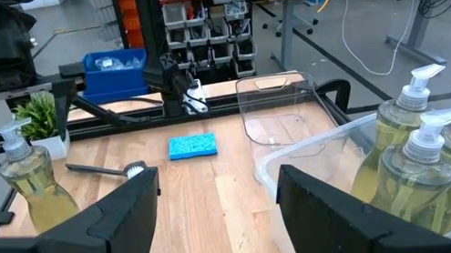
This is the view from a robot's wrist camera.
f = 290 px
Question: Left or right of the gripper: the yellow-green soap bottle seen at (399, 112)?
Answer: right

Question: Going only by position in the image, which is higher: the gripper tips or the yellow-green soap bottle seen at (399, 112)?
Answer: the yellow-green soap bottle seen at (399, 112)

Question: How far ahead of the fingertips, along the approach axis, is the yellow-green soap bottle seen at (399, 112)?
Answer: approximately 23.3 cm

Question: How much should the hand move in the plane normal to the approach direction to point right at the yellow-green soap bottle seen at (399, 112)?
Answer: right: 24.1 cm; down: 5.0 cm

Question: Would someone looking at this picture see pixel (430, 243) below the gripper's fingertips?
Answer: yes

